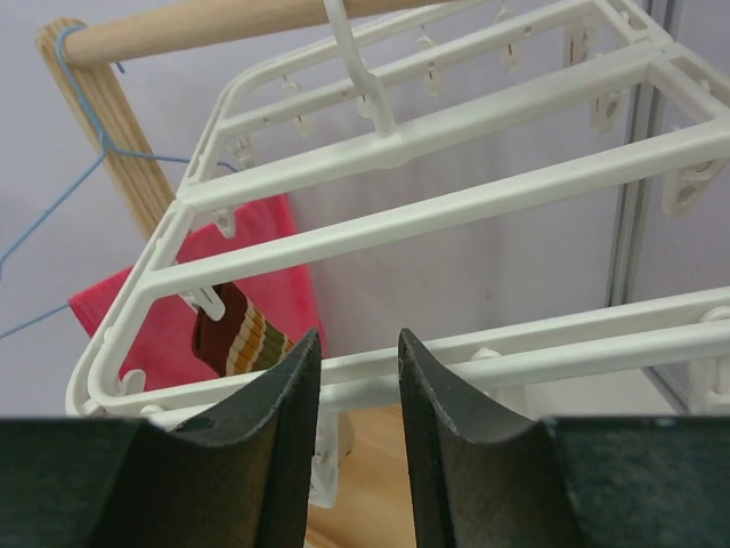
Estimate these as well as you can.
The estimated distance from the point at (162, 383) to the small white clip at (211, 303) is 24.6 centimeters.
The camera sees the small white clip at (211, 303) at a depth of 30.3 centimeters.
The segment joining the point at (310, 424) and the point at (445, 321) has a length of 65.3 centimeters.
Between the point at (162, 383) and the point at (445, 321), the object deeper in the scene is the point at (445, 321).
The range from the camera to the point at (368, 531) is 54.5 centimeters.
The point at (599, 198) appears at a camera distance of 65.1 centimeters.
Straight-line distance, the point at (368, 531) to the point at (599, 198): 55.8 centimeters.
